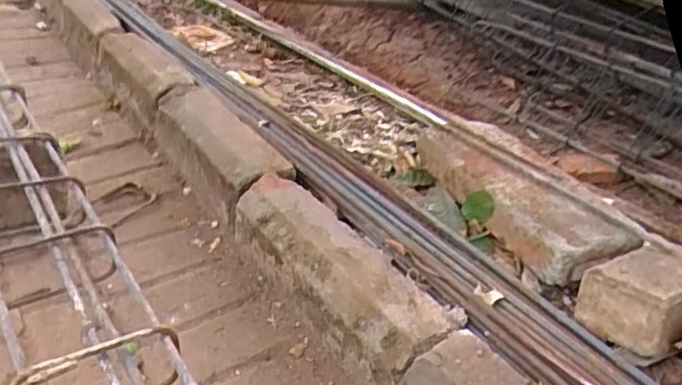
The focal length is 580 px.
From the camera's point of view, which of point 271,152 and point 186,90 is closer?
point 271,152

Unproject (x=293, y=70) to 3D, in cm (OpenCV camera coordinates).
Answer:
(-12.3, -31.3, 149.4)

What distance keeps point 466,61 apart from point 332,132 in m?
1.037

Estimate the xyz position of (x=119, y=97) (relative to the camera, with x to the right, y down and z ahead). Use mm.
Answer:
(-469, -200, 1227)

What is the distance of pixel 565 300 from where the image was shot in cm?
79.1

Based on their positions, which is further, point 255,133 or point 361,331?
point 255,133

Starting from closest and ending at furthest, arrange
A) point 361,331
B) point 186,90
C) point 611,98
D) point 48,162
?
1. point 361,331
2. point 48,162
3. point 186,90
4. point 611,98

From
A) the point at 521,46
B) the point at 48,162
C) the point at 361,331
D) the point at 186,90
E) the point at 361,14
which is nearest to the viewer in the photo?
the point at 361,331

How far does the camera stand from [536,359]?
25.34 inches

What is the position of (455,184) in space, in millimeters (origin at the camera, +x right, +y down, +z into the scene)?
(186, -13, 936)

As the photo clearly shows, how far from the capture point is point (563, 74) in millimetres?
1842

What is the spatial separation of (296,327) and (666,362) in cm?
45.6

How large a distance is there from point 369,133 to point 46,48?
2.430 ft

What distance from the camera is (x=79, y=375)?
0.703 m

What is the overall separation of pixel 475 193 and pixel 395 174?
178 mm

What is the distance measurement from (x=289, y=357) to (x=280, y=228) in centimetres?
17.7

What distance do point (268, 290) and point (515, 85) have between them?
137.2 centimetres

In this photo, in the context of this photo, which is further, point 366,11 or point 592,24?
point 366,11

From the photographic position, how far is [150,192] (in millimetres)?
1018

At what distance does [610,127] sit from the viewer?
167.5 centimetres

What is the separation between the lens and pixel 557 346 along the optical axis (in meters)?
0.645

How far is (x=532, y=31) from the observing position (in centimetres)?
197.0

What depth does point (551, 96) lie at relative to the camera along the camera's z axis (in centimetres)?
184.0
